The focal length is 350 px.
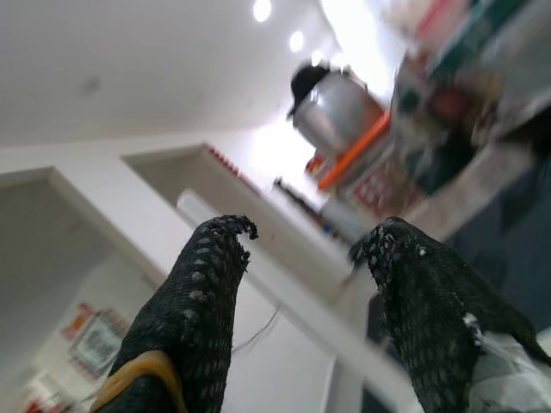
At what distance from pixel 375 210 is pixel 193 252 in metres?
1.11

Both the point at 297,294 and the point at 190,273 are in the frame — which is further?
the point at 297,294

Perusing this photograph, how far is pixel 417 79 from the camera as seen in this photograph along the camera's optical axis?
1.03 meters

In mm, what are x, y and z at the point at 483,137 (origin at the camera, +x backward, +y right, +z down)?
(-801, 477, -153)

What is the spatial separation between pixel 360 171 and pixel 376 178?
0.183 feet

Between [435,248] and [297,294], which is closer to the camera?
[435,248]

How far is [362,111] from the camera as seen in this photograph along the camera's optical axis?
3.648ft

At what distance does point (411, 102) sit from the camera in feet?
3.38

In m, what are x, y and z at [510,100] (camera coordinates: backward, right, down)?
(-0.744, 0.502, -0.222)

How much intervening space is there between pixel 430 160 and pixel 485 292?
3.459 feet

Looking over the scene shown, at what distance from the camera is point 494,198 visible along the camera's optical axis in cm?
72.4

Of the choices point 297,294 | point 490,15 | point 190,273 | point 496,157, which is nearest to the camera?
point 190,273

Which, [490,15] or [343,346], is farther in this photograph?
[490,15]

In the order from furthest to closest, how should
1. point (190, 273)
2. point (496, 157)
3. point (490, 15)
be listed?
1. point (496, 157)
2. point (490, 15)
3. point (190, 273)

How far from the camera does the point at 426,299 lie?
0.07m

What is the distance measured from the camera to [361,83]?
1139 mm

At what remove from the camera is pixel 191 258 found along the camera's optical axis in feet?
0.25

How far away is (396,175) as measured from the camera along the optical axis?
107.4 cm

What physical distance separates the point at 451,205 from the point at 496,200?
1.055 feet

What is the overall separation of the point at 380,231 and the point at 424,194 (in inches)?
41.11

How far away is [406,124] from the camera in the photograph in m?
1.03

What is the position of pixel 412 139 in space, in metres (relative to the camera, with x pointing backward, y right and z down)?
(-1.035, 0.403, -0.189)

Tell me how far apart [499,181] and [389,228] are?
3.463 ft
